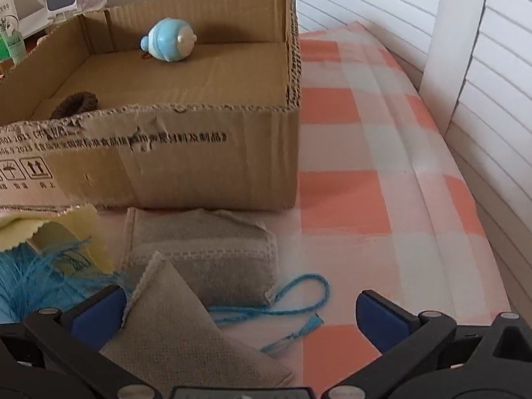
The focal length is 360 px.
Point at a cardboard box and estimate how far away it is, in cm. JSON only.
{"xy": [182, 167], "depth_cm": 18.9}
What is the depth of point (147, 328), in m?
0.12
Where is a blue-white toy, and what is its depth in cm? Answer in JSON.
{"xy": [168, 40], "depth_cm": 30.9}
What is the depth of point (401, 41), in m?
0.37
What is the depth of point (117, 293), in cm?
12.5
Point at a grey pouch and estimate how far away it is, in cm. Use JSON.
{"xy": [206, 258], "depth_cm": 18.4}
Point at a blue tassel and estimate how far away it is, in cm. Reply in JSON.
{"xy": [29, 277], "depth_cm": 13.3}
